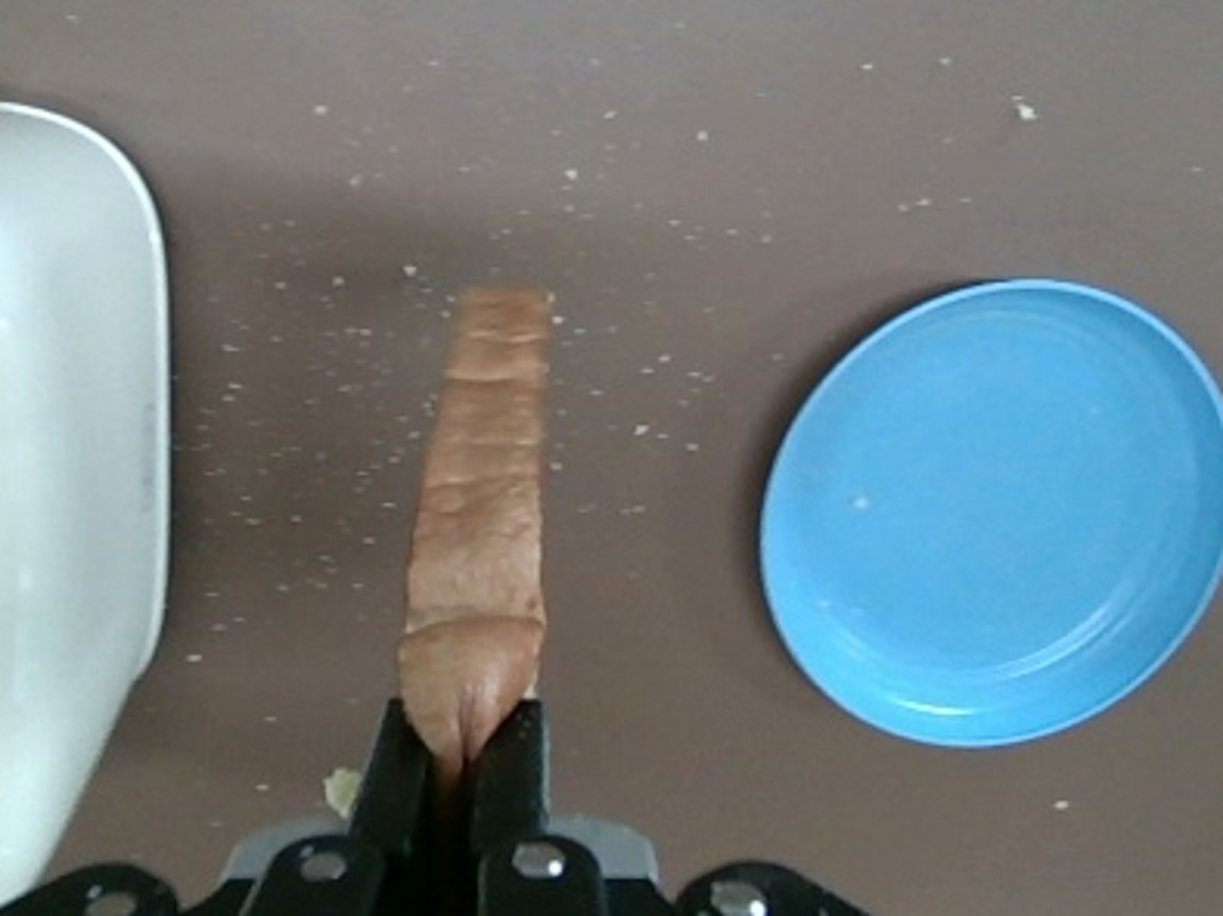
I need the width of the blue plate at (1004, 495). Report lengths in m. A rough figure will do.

0.20 m

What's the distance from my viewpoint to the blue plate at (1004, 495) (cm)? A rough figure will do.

49 cm

